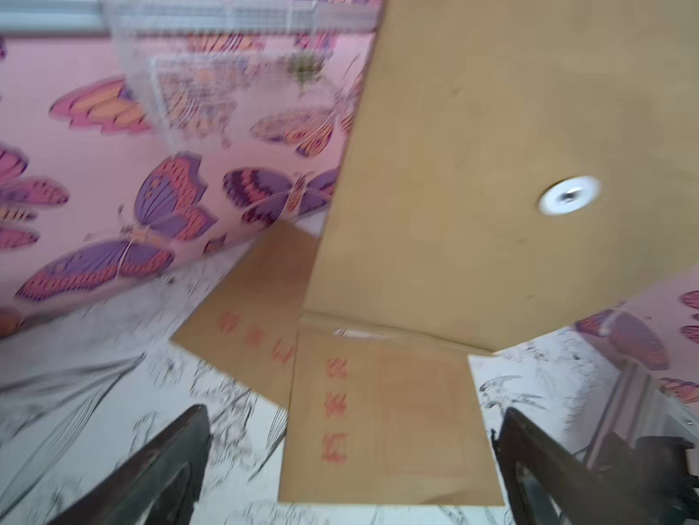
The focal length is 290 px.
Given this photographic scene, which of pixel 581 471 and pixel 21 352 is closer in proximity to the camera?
pixel 581 471

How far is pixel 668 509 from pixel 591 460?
0.448 ft

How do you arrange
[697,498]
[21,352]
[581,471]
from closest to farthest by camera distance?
[581,471] → [697,498] → [21,352]

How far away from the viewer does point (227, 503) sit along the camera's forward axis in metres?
0.396

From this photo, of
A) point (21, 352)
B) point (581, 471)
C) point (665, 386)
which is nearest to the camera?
point (581, 471)

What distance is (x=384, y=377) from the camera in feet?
1.765

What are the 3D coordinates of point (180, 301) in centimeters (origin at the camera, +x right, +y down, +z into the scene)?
(-30.9, 6.7, 54.8)

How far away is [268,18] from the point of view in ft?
1.297

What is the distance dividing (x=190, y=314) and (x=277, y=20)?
460 millimetres

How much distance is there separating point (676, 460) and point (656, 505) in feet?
0.202

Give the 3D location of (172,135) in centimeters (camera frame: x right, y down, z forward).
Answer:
(-26.3, -17.7, 44.3)

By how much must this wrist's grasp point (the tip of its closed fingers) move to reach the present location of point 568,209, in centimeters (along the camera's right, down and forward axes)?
(14.9, -8.3, 10.3)

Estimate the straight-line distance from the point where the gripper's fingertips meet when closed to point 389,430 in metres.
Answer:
0.447

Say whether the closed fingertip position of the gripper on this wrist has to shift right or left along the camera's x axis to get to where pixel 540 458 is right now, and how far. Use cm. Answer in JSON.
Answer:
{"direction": "right", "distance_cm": 4.6}

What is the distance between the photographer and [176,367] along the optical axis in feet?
1.578

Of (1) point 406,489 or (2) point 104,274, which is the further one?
(2) point 104,274

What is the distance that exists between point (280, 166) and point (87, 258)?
35.4 cm

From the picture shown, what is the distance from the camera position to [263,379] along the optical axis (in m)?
0.494

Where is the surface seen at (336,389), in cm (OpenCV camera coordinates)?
(-2.2, 20.3, 50.8)

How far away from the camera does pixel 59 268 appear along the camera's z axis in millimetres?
455

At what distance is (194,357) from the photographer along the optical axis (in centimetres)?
49.5

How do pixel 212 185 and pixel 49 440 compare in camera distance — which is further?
pixel 212 185

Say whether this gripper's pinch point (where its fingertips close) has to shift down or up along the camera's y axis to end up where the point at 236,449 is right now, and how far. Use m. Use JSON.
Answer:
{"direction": "down", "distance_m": 0.203}

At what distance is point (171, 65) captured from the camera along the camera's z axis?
38.7cm

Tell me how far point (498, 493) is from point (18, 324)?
2.571 ft

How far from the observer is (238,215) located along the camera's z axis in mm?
621

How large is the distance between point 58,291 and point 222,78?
1.325ft
